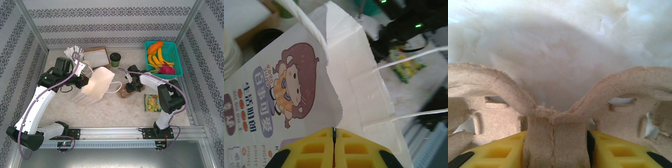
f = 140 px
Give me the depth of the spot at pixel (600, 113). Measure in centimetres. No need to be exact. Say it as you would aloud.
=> Ten centimetres.
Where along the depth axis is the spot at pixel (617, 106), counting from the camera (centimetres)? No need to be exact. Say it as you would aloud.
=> Ten centimetres.
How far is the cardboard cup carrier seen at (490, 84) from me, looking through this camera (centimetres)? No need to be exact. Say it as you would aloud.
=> Seven centimetres.
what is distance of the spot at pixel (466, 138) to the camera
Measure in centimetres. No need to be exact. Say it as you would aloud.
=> Eleven centimetres.
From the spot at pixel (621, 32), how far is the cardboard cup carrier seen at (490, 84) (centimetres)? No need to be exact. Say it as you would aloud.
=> Nine centimetres.
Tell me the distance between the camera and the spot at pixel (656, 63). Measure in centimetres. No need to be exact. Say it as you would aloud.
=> Ten centimetres.
